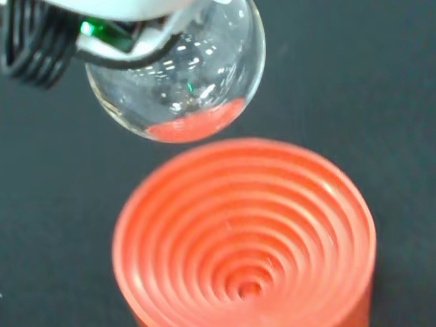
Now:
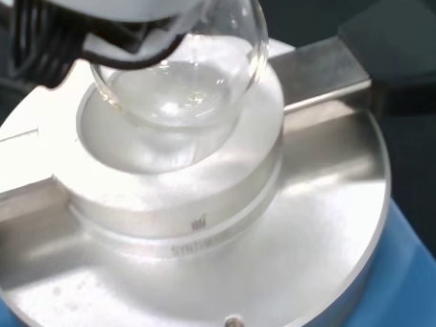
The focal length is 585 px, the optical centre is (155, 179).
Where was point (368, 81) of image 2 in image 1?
out of view
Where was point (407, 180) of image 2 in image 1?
out of view
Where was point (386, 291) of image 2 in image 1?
out of view
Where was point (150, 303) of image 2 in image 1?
out of view
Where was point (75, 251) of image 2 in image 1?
out of view
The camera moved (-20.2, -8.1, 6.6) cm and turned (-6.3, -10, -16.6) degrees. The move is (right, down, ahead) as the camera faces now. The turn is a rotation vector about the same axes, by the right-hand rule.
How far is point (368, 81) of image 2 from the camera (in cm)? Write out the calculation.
In image 1: out of view, so can't triangulate
Depth by eye ≈ 19.1 cm
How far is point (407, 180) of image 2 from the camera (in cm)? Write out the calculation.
In image 1: out of view, so can't triangulate
Depth by eye ≈ 29.6 cm
